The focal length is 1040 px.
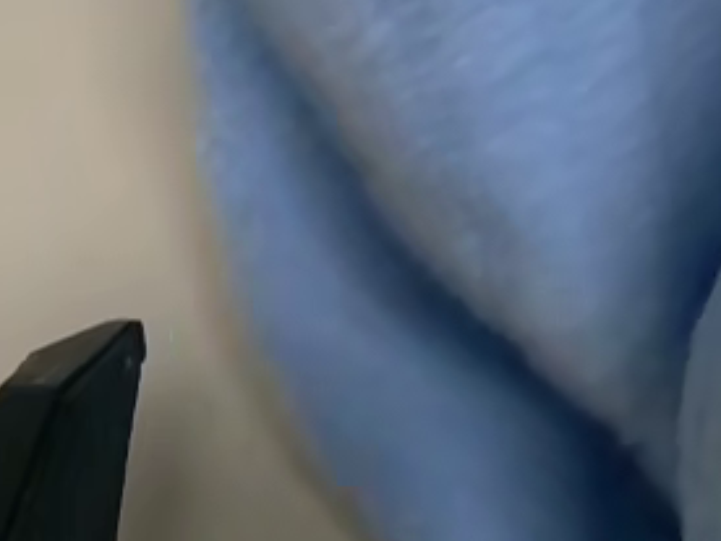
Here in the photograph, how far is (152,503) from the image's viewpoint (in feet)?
0.555

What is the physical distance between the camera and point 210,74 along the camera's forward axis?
15.8 centimetres

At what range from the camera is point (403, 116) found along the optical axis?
14.6cm

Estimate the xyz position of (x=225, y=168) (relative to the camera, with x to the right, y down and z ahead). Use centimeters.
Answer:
(-2.1, -1.6, 15.7)

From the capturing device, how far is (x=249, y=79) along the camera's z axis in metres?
0.156

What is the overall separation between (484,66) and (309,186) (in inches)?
1.25

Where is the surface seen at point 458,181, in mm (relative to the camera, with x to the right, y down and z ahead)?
(14, -13, 146)

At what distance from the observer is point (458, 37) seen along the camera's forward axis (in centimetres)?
14.6

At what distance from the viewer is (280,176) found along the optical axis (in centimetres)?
15.6

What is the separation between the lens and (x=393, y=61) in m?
0.146

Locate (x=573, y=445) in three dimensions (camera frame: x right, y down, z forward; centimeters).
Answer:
(3.3, 2.7, 16.0)

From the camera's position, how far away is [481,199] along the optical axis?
145 mm

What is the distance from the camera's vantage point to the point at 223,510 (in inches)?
6.73
